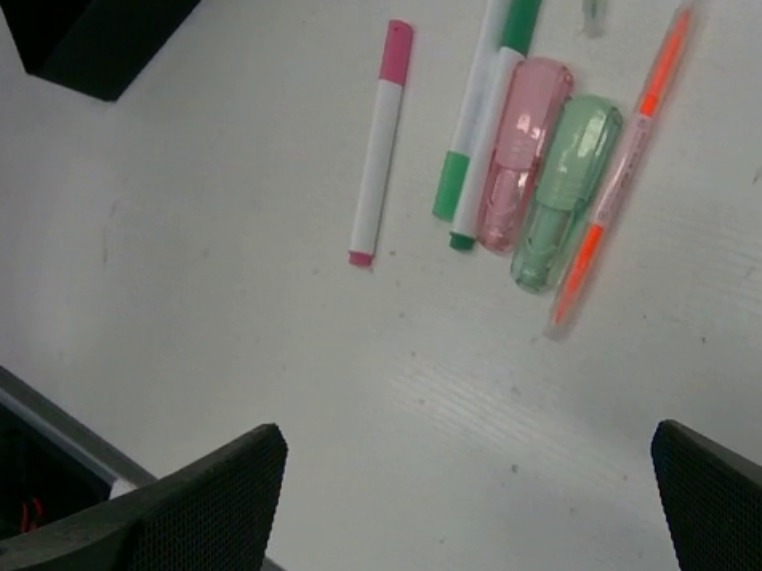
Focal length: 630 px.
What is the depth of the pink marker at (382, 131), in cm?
31.0
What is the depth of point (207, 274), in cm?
37.6
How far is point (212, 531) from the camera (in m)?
0.110
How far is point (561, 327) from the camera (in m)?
0.278
